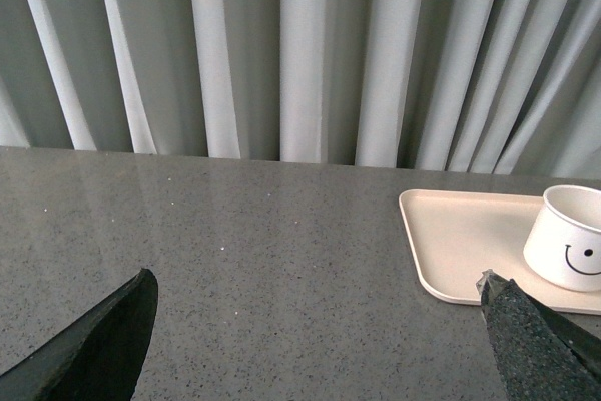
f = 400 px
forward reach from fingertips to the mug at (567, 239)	9.6 in
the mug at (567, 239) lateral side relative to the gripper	right
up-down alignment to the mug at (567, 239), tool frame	6.3 in down
